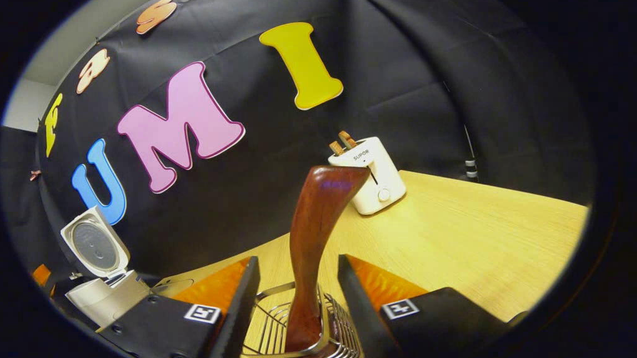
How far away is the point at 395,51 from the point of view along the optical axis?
1.588 feet

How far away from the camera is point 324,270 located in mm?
355

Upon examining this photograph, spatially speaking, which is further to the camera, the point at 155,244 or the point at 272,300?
the point at 155,244

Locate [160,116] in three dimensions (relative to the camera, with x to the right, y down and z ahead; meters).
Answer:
(-0.442, -0.202, 0.414)

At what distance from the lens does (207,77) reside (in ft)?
1.394

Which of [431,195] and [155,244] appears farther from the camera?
[155,244]

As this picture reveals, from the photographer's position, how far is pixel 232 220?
0.575 metres

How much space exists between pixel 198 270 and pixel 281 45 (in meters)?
0.907

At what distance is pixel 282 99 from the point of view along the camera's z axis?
0.505 m

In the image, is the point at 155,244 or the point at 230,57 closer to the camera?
the point at 230,57

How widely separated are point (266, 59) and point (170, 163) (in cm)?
43.9

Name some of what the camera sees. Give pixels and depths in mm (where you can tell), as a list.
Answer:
- wooden spoon (313, 242): 83 mm
- chopstick holder (339, 346)

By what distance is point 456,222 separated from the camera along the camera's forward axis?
0.911ft

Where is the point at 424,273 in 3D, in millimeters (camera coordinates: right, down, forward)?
(153, 148, 225)

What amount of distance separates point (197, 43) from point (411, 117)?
0.714 m

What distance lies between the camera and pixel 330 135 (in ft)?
1.899

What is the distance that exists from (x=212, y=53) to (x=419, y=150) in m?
0.720

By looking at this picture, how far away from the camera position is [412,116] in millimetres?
559
